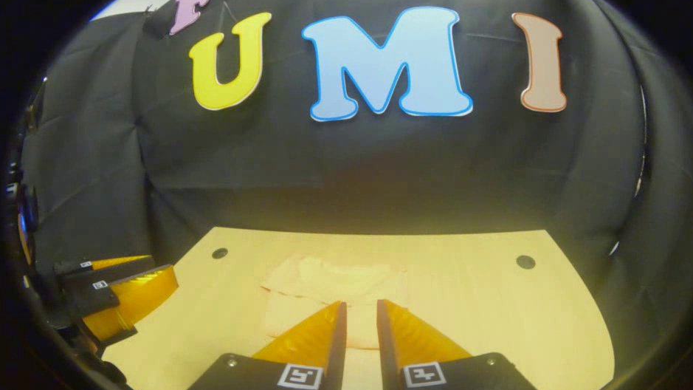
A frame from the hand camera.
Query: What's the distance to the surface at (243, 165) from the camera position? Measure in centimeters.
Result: 71.8
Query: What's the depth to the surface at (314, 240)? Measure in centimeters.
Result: 73.6
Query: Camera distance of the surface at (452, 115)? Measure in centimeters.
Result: 53.8
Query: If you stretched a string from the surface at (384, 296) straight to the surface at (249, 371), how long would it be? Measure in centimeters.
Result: 46.2
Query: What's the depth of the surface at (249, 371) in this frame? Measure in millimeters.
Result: 60
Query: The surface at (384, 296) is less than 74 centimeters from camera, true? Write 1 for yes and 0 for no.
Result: 1
